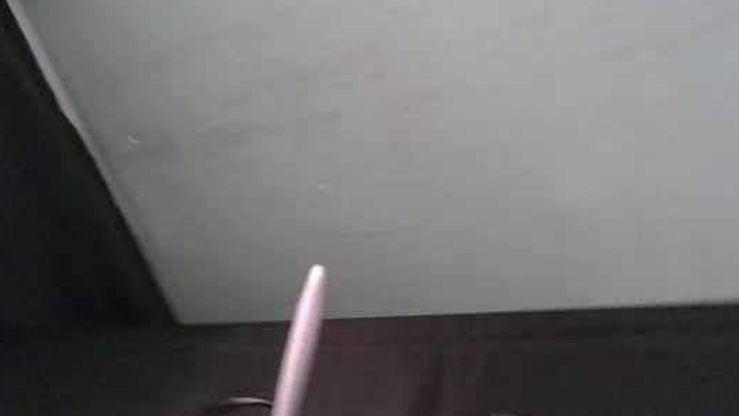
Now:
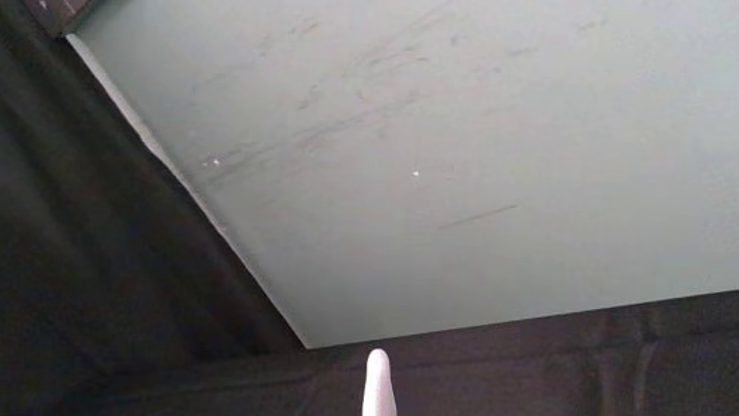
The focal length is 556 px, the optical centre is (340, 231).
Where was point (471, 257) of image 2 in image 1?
[357, 270]
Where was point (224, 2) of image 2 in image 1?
out of view
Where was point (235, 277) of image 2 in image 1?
[129, 255]
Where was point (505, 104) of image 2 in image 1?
[408, 140]
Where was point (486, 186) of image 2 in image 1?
[381, 208]
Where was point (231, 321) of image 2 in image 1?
[116, 298]
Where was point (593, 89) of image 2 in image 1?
[481, 141]
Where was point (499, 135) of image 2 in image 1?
[399, 165]
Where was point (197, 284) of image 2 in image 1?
[88, 256]
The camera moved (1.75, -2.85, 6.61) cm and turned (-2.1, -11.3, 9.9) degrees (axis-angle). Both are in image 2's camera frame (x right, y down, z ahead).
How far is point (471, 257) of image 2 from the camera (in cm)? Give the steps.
In image 1: (357, 270)
Lens distortion: small
Corrected for the turn = (357, 270) rotated by (2.1, 11.3, -9.9) degrees = (473, 237)
Parallax in y = 237 - 257 = -20 px
Pixels from centre = 237 - 231 = 6 px
Depth = (focal length × move down - pixels from centre × move ahead) / parallax = (556 × (-2.85) - 6 × 6.61) / (-20) = (-1584.6 - 39.66) / (-20) = -1624.26 / (-20) = 81.2 cm
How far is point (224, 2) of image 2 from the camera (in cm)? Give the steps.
In image 1: out of view, so can't triangulate
Depth ≈ 75.0 cm
